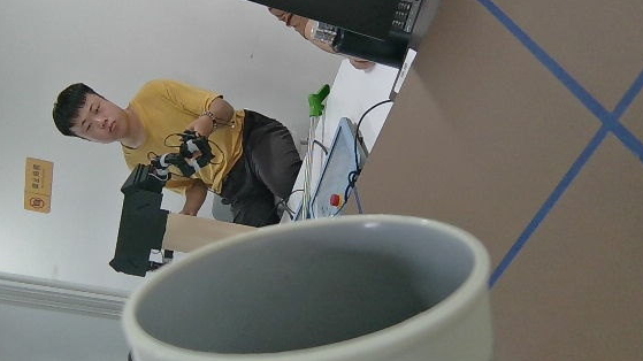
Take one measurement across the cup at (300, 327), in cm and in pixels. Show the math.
Real size ≈ 7.6 cm
Opposite edges: (123, 327), (490, 327)
Apparent size = 490 - 123 = 367 px
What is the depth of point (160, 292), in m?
0.138
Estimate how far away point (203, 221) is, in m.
1.893
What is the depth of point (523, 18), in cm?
57.3
